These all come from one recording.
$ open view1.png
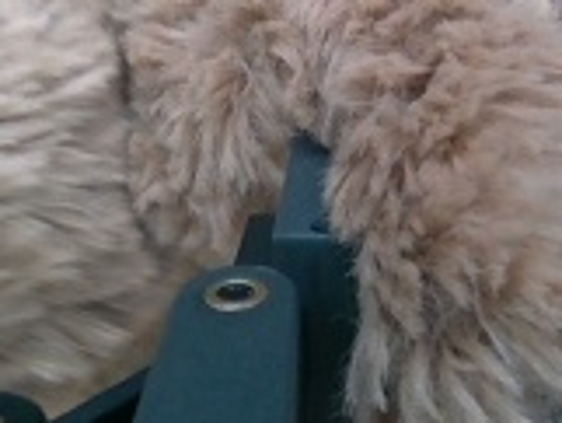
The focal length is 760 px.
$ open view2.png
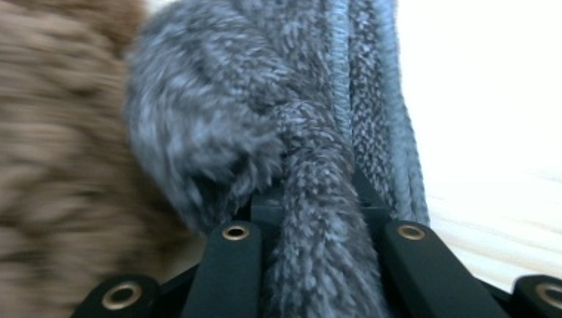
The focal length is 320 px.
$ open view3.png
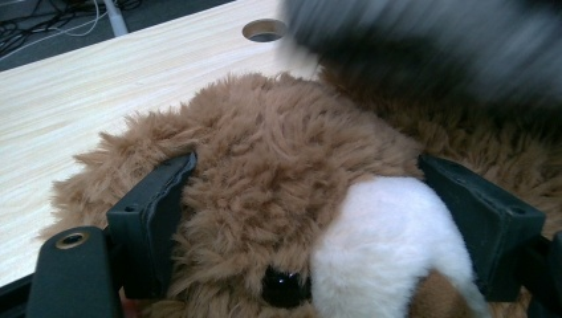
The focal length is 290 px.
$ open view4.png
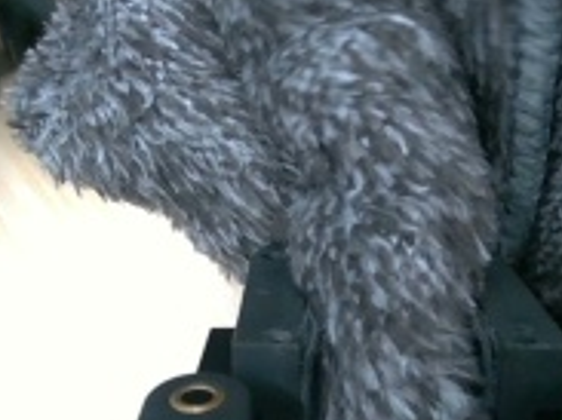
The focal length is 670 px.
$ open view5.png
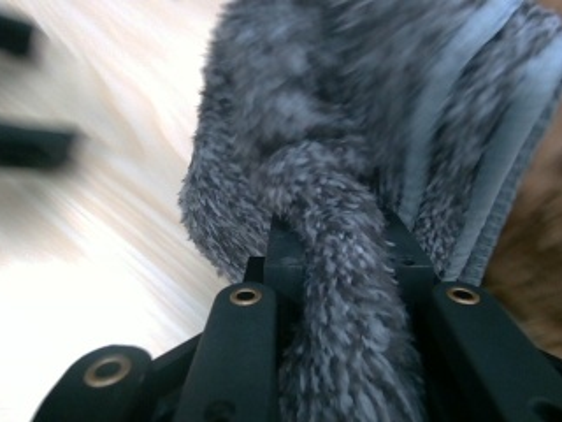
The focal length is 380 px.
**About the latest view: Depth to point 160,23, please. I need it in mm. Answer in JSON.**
{"result_mm": 242}

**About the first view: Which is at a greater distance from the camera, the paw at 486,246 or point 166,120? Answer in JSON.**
{"result": "point 166,120"}

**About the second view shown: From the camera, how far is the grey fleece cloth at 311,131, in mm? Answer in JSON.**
{"result_mm": 90}

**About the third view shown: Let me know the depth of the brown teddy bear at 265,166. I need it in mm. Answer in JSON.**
{"result_mm": 83}

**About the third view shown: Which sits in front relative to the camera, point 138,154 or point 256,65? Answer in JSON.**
{"result": "point 138,154"}

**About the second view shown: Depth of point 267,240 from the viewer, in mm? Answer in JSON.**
{"result_mm": 79}

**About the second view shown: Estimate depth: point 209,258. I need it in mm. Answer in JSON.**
{"result_mm": 65}

